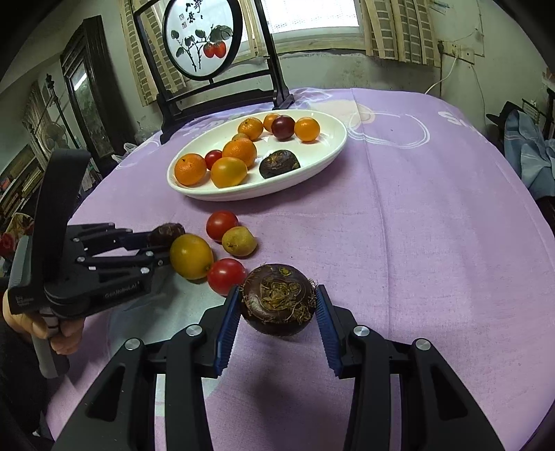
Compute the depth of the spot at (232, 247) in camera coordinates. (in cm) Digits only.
17.3

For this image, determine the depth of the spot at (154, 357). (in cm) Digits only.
6.2

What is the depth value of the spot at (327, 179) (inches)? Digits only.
9.1

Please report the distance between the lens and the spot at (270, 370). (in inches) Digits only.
4.7

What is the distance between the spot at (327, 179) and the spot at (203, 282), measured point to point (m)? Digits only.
0.168

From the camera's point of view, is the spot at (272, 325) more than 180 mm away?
nope

